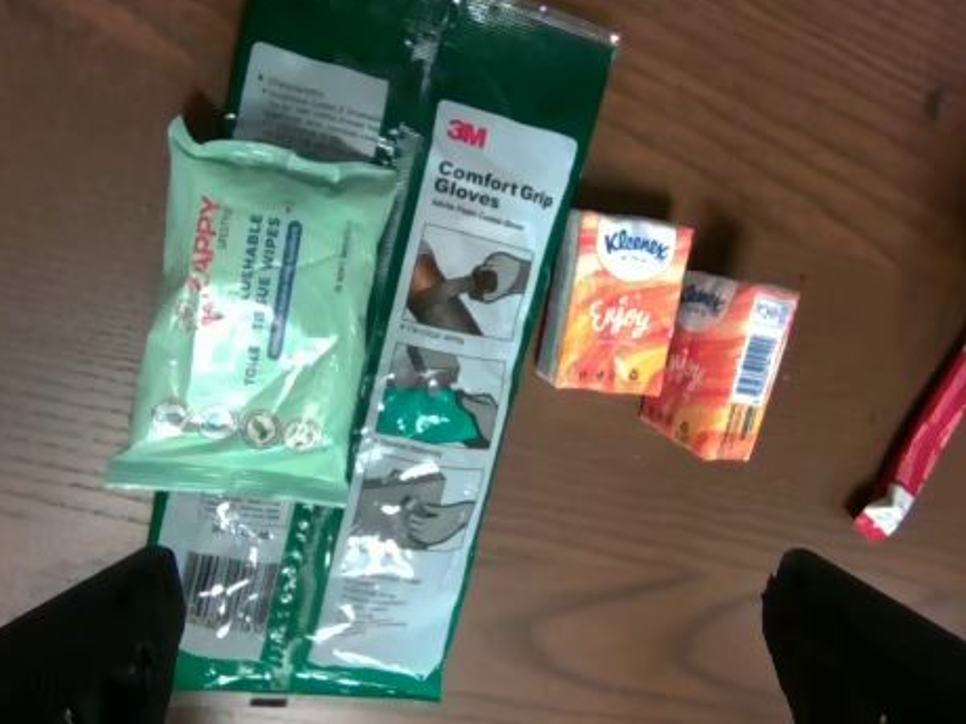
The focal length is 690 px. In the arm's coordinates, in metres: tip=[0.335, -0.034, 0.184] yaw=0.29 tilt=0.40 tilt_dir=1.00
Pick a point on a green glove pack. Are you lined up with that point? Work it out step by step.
Green glove pack: at (414, 74)
Going straight down, the gripper lands at: (332, 354)
Gap right in the picture ≈ 0.035 m
Gap up in the picture ≈ 0.101 m
Picture right, in the arm's axes = (cos(yaw), sin(yaw)) = (cos(0.29), sin(0.29)) = (0.958, 0.286)
Picture up, in the arm's axes = (-sin(yaw), cos(yaw)) = (-0.286, 0.958)
Move = gap right × picture right + gap up × picture up = 0.035 × (0.958, 0.286) + 0.101 × (-0.286, 0.958) = (0.005, 0.107) m
Goal = tip + move = (0.335, -0.034) + (0.005, 0.107) = (0.340, 0.073) m
Length of the move = √(0.005² + 0.107²) = 0.107 m
Lined up (within 0.02 m)? 0.107 ≥ 0.02, so no
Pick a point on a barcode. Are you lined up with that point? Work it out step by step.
Barcode: at (227, 584)
Going straight down, the gripper lands at: (332, 354)
Gap right in the picture ≈ -0.042 m
Gap up in the picture ≈ -0.097 m
Picture right, in the arm's axes = (cos(yaw), sin(yaw)) = (cos(0.29), sin(0.29)) = (0.958, 0.286)
Picture up, in the arm's axes = (-sin(yaw), cos(yaw)) = (-0.286, 0.958)
Move = gap right × picture right + gap up × picture up = -0.042 × (0.958, 0.286) + (-0.097) × (-0.286, 0.958) = (-0.012, -0.105) m
Goal = tip + move = (0.335, -0.034) + (-0.012, -0.105) = (0.323, -0.139) m
Length of the move = √((-0.012)² + (-0.105)²) = 0.106 m
Lined up (within 0.02 m)? 0.106 ≥ 0.02, so no
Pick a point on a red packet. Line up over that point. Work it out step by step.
Red packet: at (910, 471)
Going straight down, the gripper lands at: (332, 354)
Gap right in the picture ≈ 0.312 m
Gap up in the picture ≈ -0.085 m
Picture right, in the arm's axes = (cos(yaw), sin(yaw)) = (cos(0.29), sin(0.29)) = (0.958, 0.286)
Picture up, in the arm's axes = (-sin(yaw), cos(yaw)) = (-0.286, 0.958)
Move = gap right × picture right + gap up × picture up = 0.312 × (0.958, 0.286) + (-0.085) × (-0.286, 0.958) = (0.323, 0.008) m
Goal = tip + move = (0.335, -0.034) + (0.323, 0.008) = (0.658, -0.026) m
Length of the move = √(0.323² + 0.008²) = 0.323 m
Lined up before the move (within 0.02 m)? 0.323 ≥ 0.02, so no
